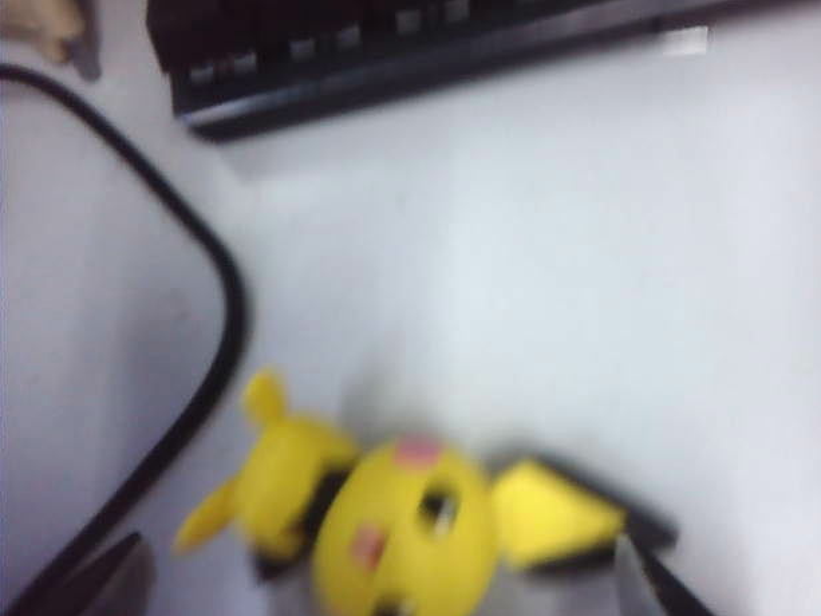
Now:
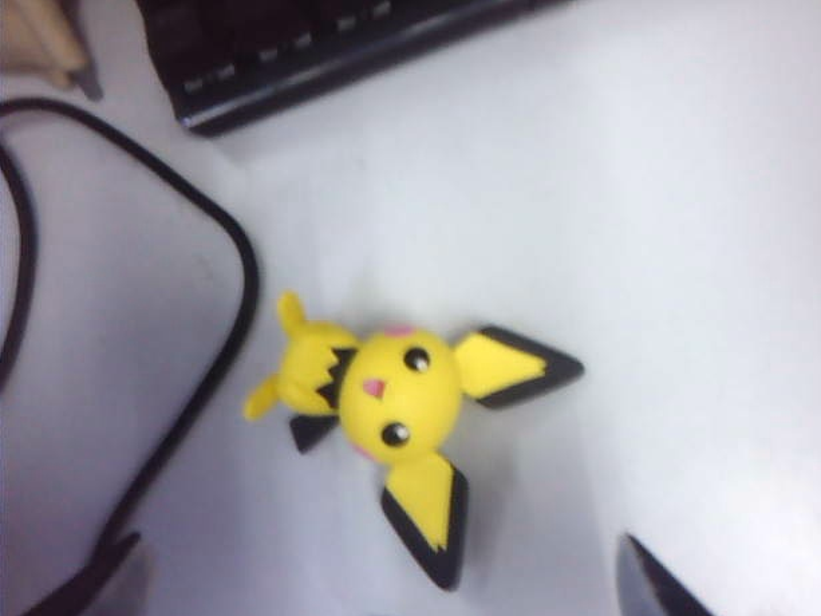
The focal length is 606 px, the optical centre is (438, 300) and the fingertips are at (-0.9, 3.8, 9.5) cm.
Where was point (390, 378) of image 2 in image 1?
[393, 530]
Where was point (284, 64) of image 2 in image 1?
[319, 62]
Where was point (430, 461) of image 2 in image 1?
out of view
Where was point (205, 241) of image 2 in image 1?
[188, 271]
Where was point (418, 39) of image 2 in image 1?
[497, 52]
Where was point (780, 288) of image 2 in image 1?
out of view
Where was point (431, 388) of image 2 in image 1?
[452, 551]
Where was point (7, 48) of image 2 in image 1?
[5, 6]
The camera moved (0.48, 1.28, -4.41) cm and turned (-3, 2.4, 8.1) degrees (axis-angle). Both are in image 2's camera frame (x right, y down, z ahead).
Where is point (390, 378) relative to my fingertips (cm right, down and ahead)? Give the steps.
In image 1: (393, 530)
Lens distortion: small
Without the rotation = (393, 530) rotated by (3, -2.4, -8.1) degrees = (399, 501)
Shift in y = 501 - 378 = 123 px
Pixels from centre = 501 - 300 = 201 px
Depth = (focal length * move down - pixels from centre * move ahead) / shift = (606 * 1.28 - 201 * (-4.41)) / 123 = (775.68 - (-886.41)) / 123 = 1662.09 / 123 = 13.5 cm
Right of the camera = (x - centre x) * depth / focal length = (390 - 438) * 13.5 / 606 = -1.1 cm
Down from the camera = (y - centre y) * depth / focal length = (378 - 300) * 13.5 / 606 = 1.7 cm
Offset = (right, down, depth) - fingertips = (-1.1, 1.7, 13.5) - (-0.9, 3.8, 9.5) = (-0.2, -2.1, 4.0) cm
If I closed now, would that point be between the fingertips? no
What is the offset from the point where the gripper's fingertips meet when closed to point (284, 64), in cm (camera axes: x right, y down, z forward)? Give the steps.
In image 1: (319, 62)
Lens distortion: small
Without the rotation = (319, 62) rotated by (3, -2.4, -8.1) degrees = (254, 44)
Shift in x = 254 - 284 = -30 px
Pixels from centre = 254 - 438 = -184 px
Depth = (focal length * move right - pixels from centre * move ahead) / shift = (606 * 0.48 - (-184) * (-4.41)) / (-30) = (290.88 - 811.44) / (-30) = -520.56 / (-30) = 17.4 cm
Right of the camera = (x - centre x) * depth / focal length = (284 - 438) * 17.4 / 606 = -4.4 cm
Down from the camera = (y - centre y) * depth / focal length = (64 - 300) * 17.4 / 606 = -6.8 cm
Offset = (right, down, depth) - fingertips = (-4.4, -6.8, 17.4) - (-0.9, 3.8, 9.5) = (-3.5, -10.6, 7.9) cm
If I closed now, would that point be between the fingertips? no
